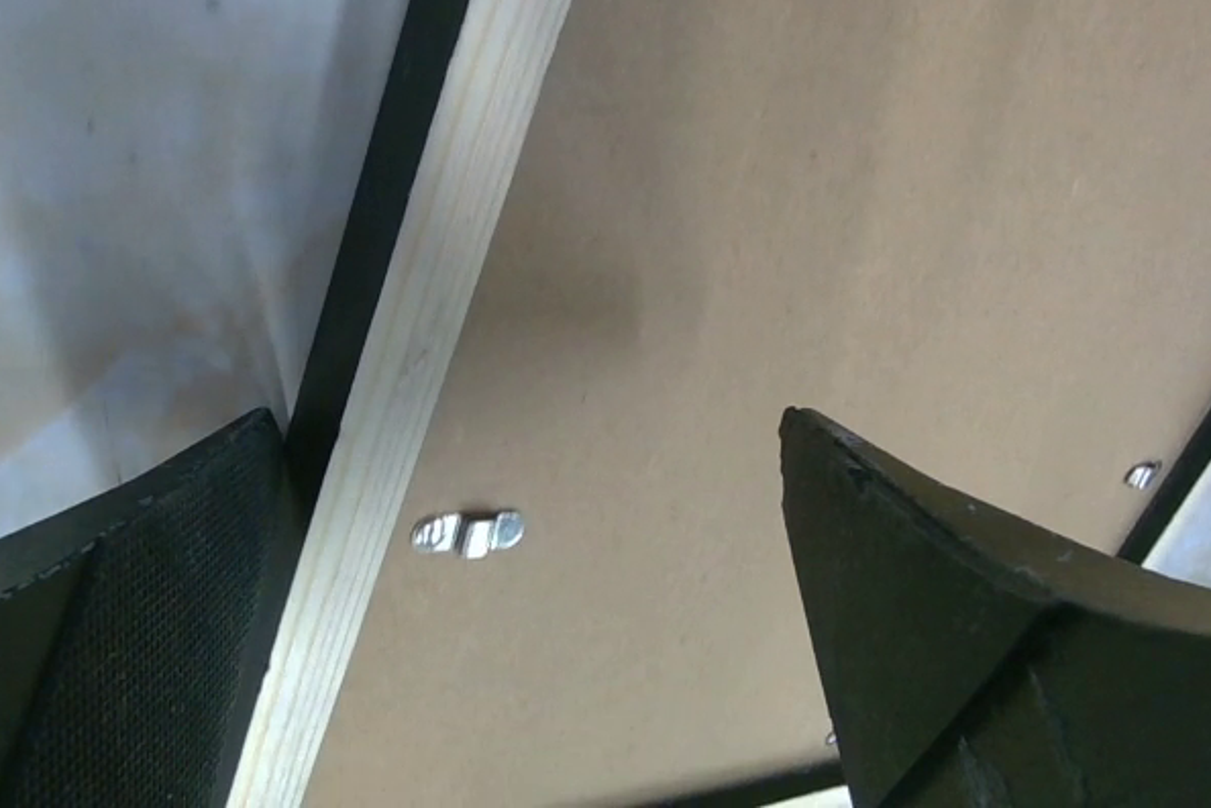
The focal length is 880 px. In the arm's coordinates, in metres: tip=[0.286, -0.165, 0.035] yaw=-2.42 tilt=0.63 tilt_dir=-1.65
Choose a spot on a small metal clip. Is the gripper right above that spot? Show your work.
Small metal clip: pixel (469, 533)
Spot straight below the gripper: (482, 381)
Gap right in the picture ≈ -0.003 m
Gap up in the picture ≈ -0.036 m
Picture right, in the arm's axes = (cos(yaw), sin(yaw)) = (cos(-2.42), sin(-2.42)) = (-0.751, -0.661)
Picture up, in the arm's axes = (-sin(yaw), cos(yaw)) = (0.661, -0.751)
Move = gap right × picture right + gap up × picture up = -0.003 × (-0.751, -0.661) + (-0.036) × (0.661, -0.751) = (-0.022, 0.029) m
New position = tip + move = (0.286, -0.165) + (-0.022, 0.029) = (0.264, -0.136) m
Distance to move = √((-0.022)² + 0.029²) = 0.036 m
Lined up (within 0.02 m)? 0.036 ≥ 0.02, so no
